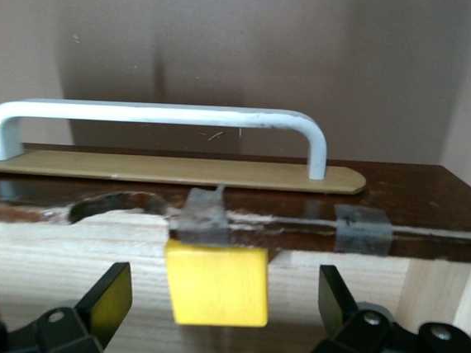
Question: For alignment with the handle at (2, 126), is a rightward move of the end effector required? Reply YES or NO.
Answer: NO

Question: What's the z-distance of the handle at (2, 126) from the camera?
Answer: 6.1 inches

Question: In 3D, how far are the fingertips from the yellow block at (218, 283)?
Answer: 0.6 inches

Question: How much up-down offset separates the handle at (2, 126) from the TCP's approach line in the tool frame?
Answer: Up: 2.9 inches

